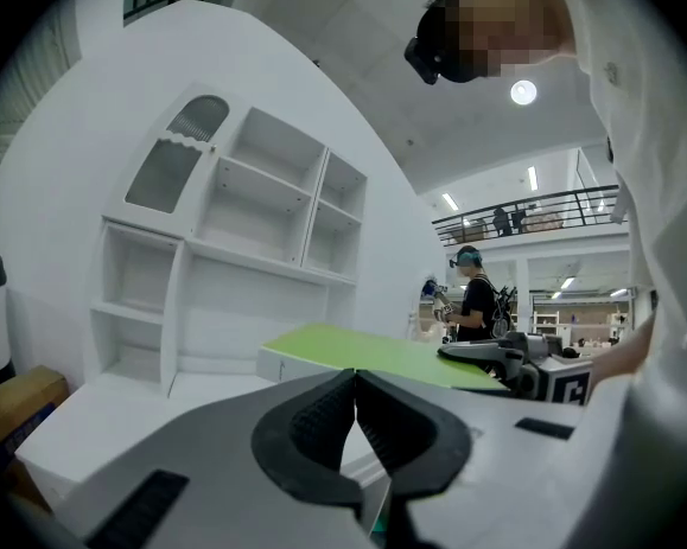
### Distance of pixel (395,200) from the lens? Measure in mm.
1556

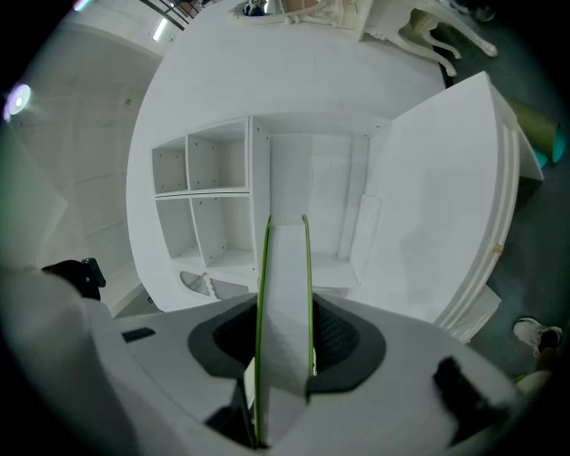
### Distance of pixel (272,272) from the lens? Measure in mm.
101

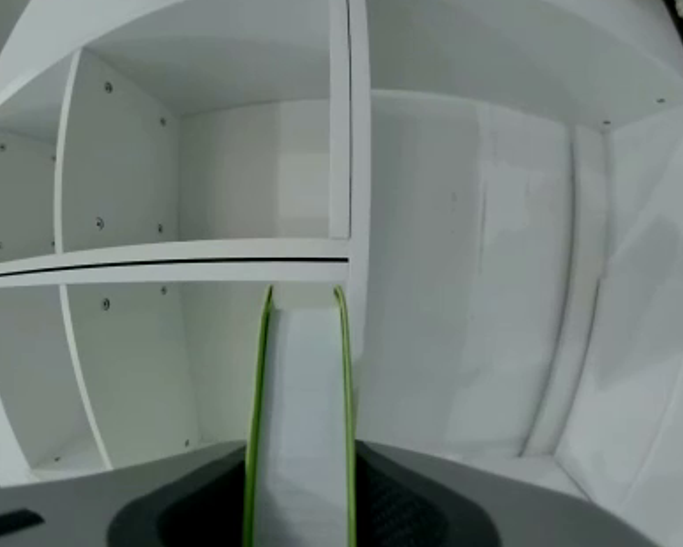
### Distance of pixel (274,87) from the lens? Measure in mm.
376

